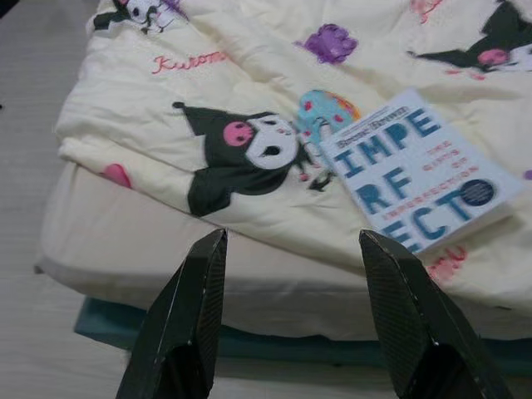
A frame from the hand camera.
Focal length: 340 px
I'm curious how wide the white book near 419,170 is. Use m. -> 0.144 m.
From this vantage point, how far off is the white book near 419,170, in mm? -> 393 mm.
